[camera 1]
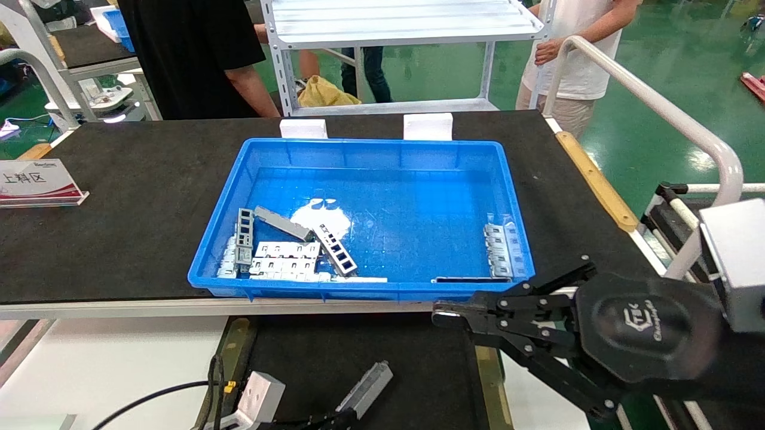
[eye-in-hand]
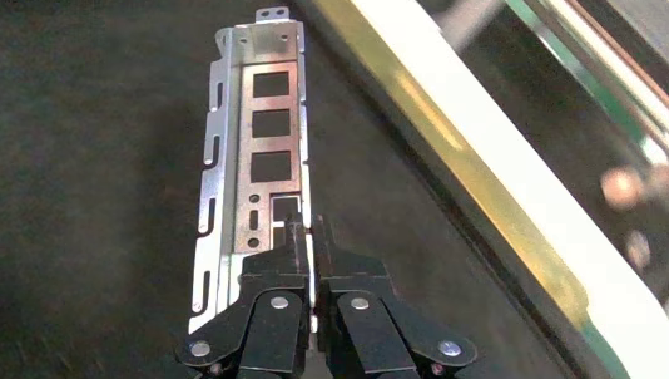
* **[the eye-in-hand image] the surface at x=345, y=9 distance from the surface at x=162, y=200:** 24.5 cm
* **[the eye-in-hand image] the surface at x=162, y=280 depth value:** 25.7 cm
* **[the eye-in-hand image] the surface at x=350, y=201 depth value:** 35.9 cm
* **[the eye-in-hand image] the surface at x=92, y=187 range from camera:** 25.8 cm
